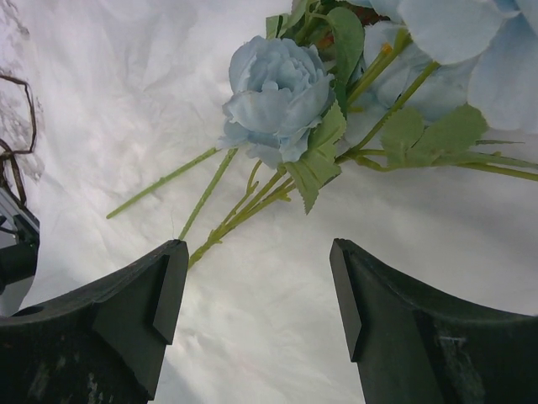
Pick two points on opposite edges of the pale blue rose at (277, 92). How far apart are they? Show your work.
Physical span ≈ 5.8 cm
Opposite edges: (259, 157), (293, 40)
Span in pixels = √((293 - 259)² + (157 - 40)²) = 122 px
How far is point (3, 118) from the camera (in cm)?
54.8
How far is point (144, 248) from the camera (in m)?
0.38
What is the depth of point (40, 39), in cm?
40.9
